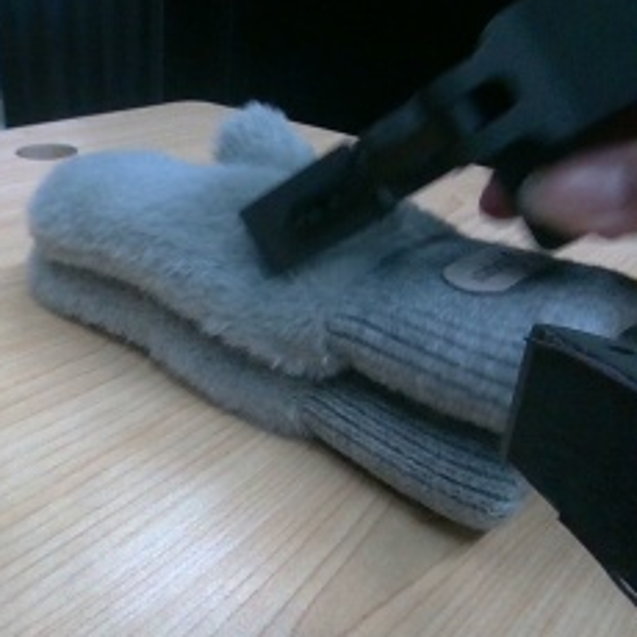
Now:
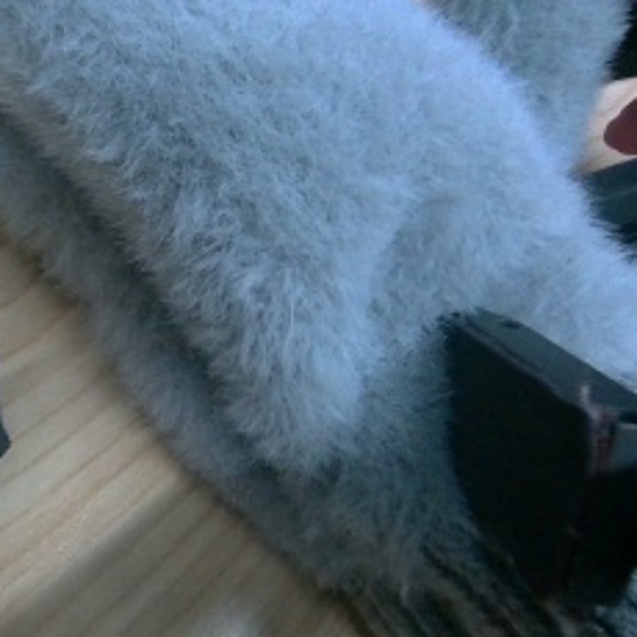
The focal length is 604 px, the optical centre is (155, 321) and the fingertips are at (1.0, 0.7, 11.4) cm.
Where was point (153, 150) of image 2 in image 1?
[153, 251]
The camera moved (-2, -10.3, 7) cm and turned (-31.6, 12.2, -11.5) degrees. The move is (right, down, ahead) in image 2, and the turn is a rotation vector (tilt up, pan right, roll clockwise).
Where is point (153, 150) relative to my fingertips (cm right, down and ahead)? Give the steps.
Same point in image 1: (153, 251)
Lens distortion: small
Corrected for the turn = (153, 251) rotated by (31.6, -12.2, 11.5) degrees = (61, -175)
Shift in y = -175 - 150 = -325 px
Pixels from centre = -175 - 321 = -496 px
Depth = (focal length · move down - pixels from centre · move ahead) / shift = (604 · (-10.3) - (-496) · 7) / (-325) = (-6221.2 - (-3472)) / (-325) = -2749.2 / (-325) = 8.5 cm
Right of the camera = (x - centre x) · depth / focal length = (153 - 155) · 8.5 / 604 = 0.0 cm
Down from the camera = (y - centre y) · depth / focal length = (150 - 321) · 8.5 / 604 = -2.4 cm
From the fingertips = (right, down, depth) - fingertips = (0.0, -2.4, 8.5) - (1.0, 0.7, 11.4) = (-1.0, -3.1, -2.9) cm
Between the fingers? no
